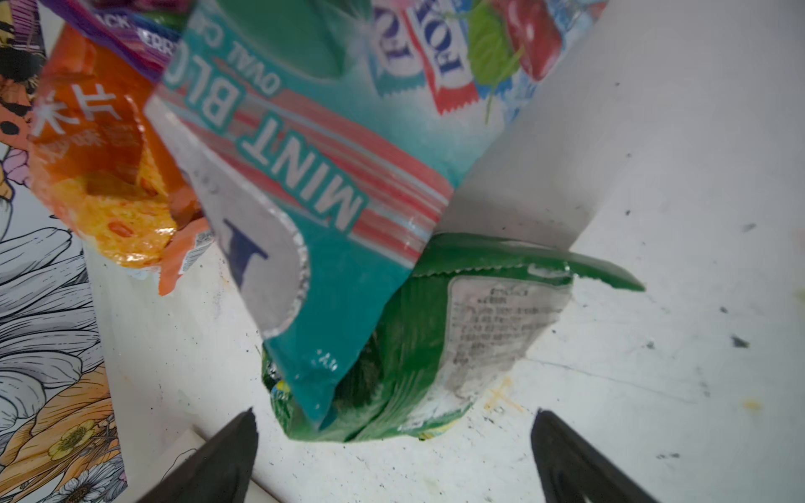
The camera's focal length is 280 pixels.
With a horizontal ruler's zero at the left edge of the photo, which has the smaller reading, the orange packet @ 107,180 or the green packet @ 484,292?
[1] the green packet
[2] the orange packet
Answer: 2
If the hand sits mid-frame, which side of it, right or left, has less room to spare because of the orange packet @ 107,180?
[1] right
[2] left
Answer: 2
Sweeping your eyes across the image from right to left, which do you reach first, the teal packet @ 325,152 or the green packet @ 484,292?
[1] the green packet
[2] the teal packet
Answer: 1
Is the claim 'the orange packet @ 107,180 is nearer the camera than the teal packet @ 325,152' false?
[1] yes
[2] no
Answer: 1
